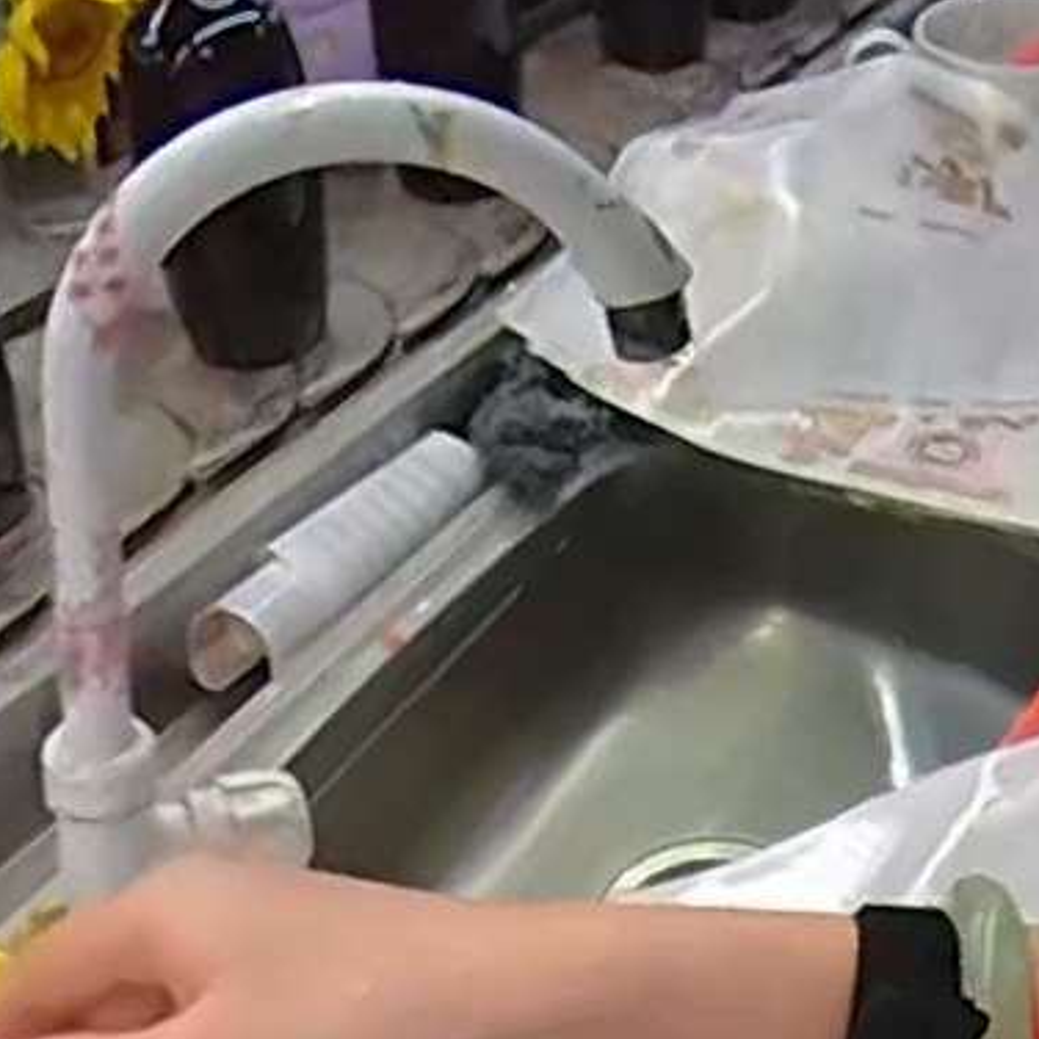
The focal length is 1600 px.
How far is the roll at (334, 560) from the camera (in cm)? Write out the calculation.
Endpoints: (191, 675), (470, 444)
Physical size ≈ 16.5 cm
Size in the image = sqrt((470 - 191)^2 + (675 - 444)^2) = 362 px
Depth = focal length * physical size / size in the image = 1600 * 16.5 / 362 = 72.9 cm
